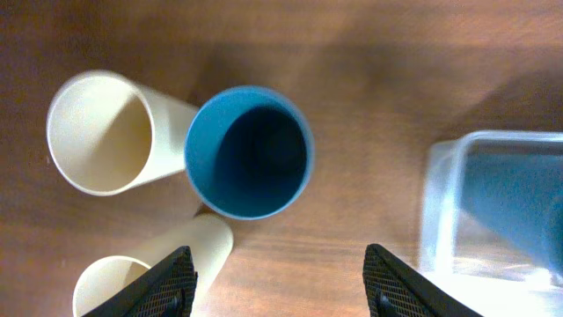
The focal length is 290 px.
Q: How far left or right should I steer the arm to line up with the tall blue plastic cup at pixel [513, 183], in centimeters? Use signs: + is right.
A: +17.9
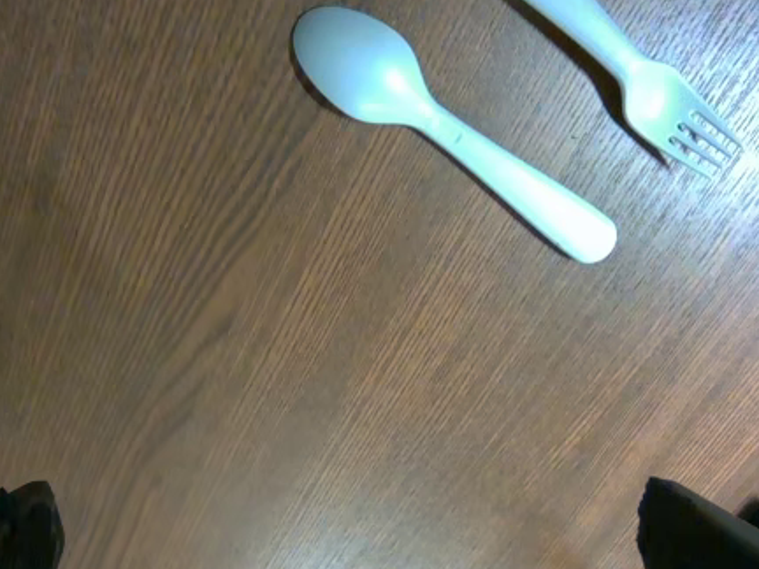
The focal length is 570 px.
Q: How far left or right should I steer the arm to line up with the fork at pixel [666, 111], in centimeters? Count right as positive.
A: +13.1
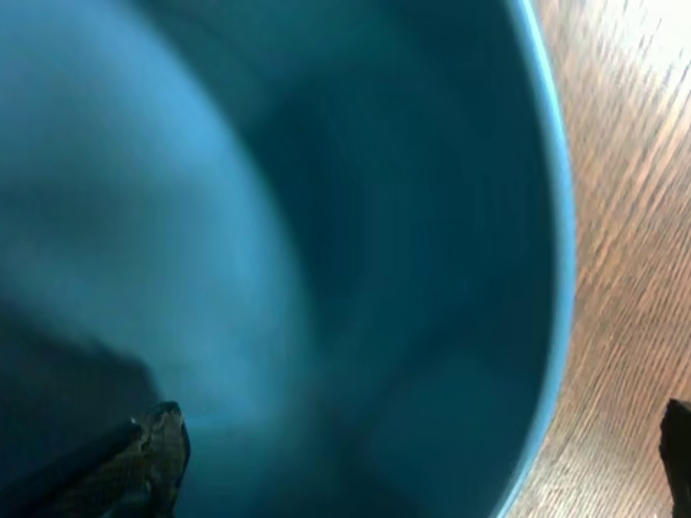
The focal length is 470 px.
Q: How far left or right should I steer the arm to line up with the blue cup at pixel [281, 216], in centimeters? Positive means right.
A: -3.3
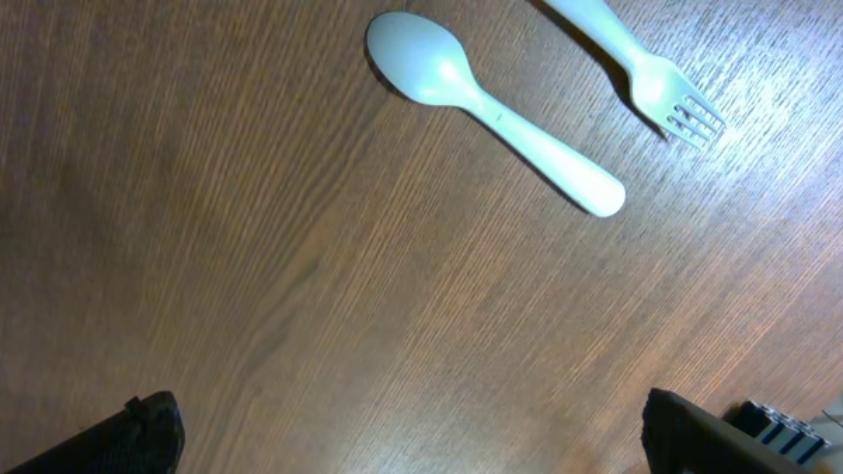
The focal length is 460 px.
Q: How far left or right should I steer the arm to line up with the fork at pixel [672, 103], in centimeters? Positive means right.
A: +13.5
